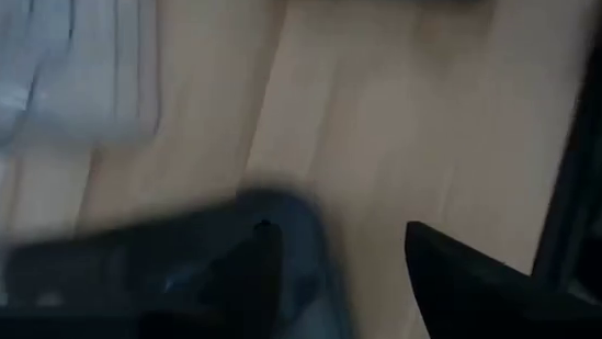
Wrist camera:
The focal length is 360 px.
What's the distance from my viewpoint to pixel [140, 75]? -> 0.265 m
the depth at pixel [503, 282]? -> 0.065 m
Find the real distance, not the image one, between pixel [503, 282] and pixel [599, 173]. -> 0.173 m
